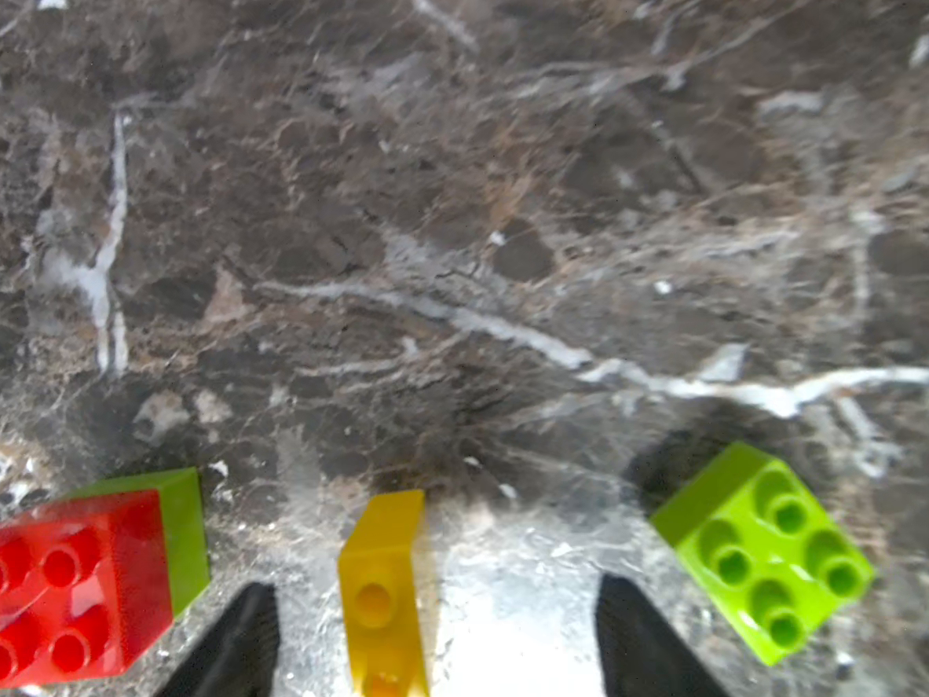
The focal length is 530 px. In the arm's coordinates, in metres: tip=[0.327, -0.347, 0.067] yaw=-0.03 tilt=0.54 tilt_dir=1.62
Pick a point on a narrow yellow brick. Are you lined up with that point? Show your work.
Narrow yellow brick: at (385, 610)
Spot straight below the gripper: (436, 527)
Gap right in the picture ≈ -0.009 m
Gap up in the picture ≈ -0.006 m
Picture right, in the arm's axes = (cos(yaw), sin(yaw)) = (cos(-0.03), sin(-0.03)) = (1.000, -0.030)
Picture up, in the arm's axes = (-sin(yaw), cos(yaw)) = (0.030, 1.000)
Move = gap right × picture right + gap up × picture up = -0.009 × (1.000, -0.030) + (-0.006) × (0.030, 1.000) = (-0.009, -0.006) m
Goal = tip + move = (0.327, -0.347) + (-0.009, -0.006) = (0.318, -0.353) m
Distance to move = √((-0.009)² + (-0.006)²) = 0.011 m
Lined up (within 0.02 m)? 0.011 < 0.02, so yes
